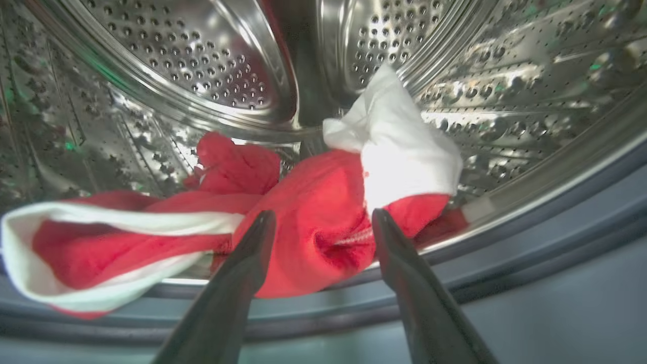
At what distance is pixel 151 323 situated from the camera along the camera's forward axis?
0.446ft

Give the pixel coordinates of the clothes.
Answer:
[313, 253]

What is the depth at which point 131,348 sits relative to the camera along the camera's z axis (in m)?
0.128

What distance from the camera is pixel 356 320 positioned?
0.476 ft

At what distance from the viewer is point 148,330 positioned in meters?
0.134

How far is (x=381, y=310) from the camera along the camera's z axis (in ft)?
0.469

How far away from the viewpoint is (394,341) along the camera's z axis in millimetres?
130

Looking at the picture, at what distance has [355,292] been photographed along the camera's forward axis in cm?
15.3

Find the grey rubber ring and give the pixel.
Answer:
(556, 228)

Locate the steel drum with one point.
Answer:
[202, 60]
